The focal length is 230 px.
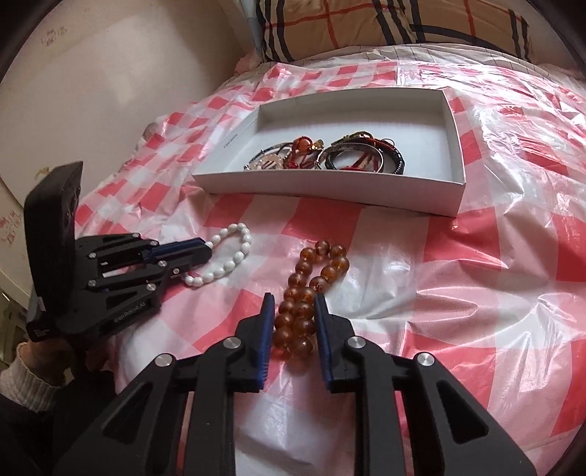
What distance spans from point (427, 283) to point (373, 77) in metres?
0.490

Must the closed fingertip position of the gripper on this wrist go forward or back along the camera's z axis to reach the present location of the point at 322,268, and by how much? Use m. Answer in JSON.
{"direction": "forward", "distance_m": 0.020}

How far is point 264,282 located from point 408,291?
0.095 metres

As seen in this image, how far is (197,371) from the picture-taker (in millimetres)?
62

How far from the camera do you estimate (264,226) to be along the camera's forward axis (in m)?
0.197

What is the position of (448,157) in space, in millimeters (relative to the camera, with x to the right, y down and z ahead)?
(151, -87, 170)

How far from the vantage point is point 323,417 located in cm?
7.9

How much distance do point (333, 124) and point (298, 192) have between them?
0.457 ft

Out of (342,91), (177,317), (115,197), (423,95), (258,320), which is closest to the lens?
(258,320)

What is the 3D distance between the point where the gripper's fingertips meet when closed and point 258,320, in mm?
40

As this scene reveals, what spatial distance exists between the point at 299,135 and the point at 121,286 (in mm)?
269

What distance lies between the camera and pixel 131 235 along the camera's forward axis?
0.174 m

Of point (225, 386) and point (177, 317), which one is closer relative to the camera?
point (225, 386)

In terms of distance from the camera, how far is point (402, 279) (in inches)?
4.99

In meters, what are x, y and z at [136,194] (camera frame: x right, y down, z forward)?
(-0.342, -0.111, 0.395)

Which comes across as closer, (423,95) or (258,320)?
(258,320)

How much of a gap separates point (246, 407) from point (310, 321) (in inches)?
2.18

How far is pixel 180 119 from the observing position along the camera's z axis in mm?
590

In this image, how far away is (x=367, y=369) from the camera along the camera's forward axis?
0.198ft

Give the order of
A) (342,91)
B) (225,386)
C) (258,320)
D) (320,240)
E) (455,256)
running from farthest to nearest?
1. (342,91)
2. (320,240)
3. (455,256)
4. (258,320)
5. (225,386)

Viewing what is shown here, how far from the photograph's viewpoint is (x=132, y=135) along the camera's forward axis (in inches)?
24.76

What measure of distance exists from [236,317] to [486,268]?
0.545 feet

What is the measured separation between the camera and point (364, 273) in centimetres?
14.1

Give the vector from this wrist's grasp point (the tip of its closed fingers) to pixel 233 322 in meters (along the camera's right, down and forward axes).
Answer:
(-0.040, 0.013, 0.007)

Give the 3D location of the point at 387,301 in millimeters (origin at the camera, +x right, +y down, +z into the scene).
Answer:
(54, 32, 121)

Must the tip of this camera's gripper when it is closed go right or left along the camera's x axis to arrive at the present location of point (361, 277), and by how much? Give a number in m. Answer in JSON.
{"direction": "right", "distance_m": 0.042}
